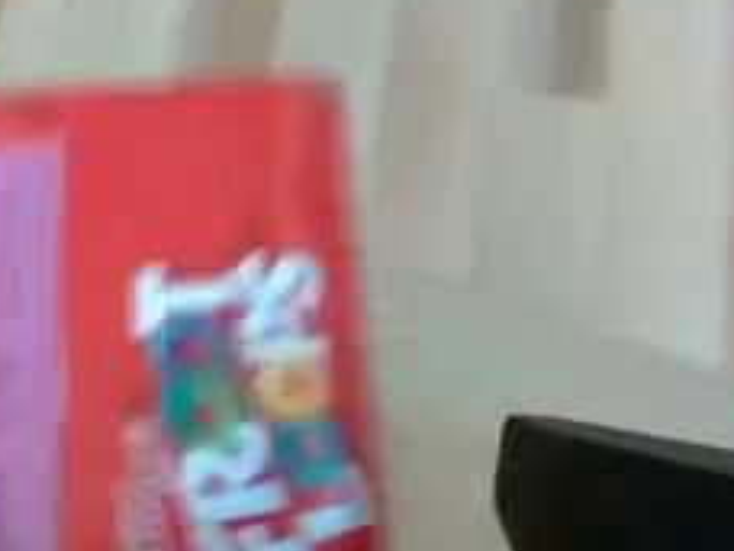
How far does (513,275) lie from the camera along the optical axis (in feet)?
1.40

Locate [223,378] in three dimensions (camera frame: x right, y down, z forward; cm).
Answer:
(-1.3, 0.9, 9.5)

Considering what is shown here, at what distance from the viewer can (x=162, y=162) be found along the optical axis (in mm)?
102

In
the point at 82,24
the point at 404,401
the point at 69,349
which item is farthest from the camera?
the point at 82,24

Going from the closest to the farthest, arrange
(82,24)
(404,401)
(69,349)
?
(69,349)
(404,401)
(82,24)

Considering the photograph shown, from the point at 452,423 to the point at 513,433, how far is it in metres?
0.12

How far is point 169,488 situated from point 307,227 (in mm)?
29

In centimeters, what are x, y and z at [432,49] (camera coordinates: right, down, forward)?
(2.5, -9.5, 46.2)

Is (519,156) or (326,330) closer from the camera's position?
(326,330)

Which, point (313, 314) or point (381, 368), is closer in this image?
point (313, 314)

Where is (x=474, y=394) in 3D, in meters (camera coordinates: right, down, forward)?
(0.021, 0.025, 0.233)

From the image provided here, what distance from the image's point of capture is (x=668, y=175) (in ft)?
1.51

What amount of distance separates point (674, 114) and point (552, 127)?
5.3cm

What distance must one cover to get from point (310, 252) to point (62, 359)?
2.6 centimetres

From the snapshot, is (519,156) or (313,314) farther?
(519,156)

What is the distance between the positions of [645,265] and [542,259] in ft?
0.13

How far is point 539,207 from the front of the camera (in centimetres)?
44.1

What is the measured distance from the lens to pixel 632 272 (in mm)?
439

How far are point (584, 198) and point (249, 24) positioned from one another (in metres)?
0.15

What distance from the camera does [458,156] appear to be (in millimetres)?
443

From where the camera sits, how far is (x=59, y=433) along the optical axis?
9.0 cm

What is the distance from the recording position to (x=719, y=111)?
0.48m

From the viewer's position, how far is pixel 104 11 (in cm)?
43.5
